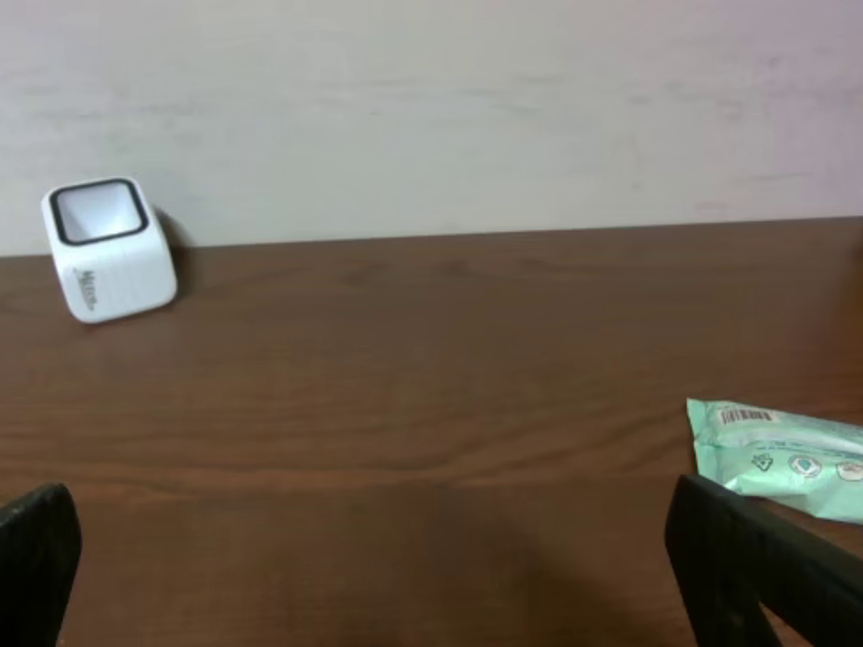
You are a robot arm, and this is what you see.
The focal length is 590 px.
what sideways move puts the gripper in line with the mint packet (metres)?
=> Right 0.242 meters.
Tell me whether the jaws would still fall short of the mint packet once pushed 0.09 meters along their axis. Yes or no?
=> Yes.
